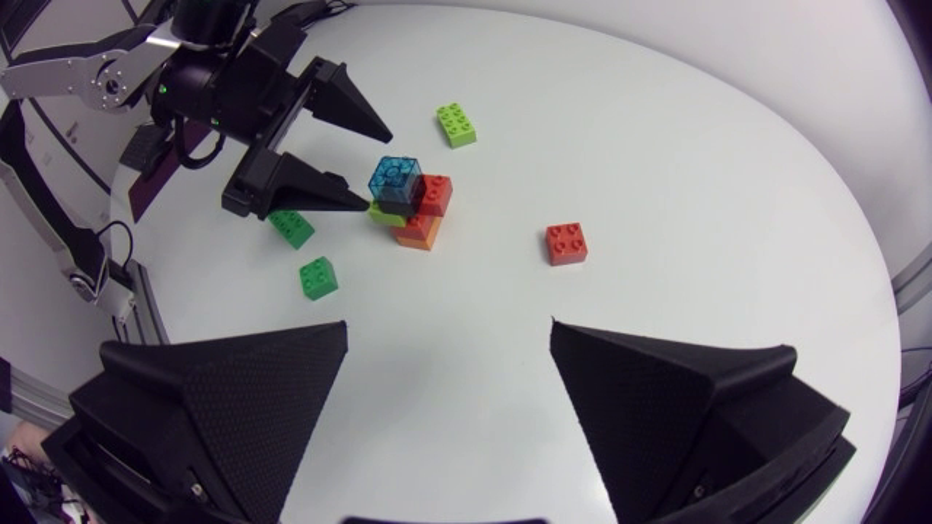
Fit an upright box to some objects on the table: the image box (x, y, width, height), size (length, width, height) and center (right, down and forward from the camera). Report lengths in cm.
1. orange toy brick: [546, 223, 42, 43]; [3.3, 3.1, 2.2]; [8.9, -1.3, 29.0] cm
2. green toy brick: [299, 256, 39, 44]; [3.6, 3.0, 2.3]; [-14.3, 2.0, 30.6] cm

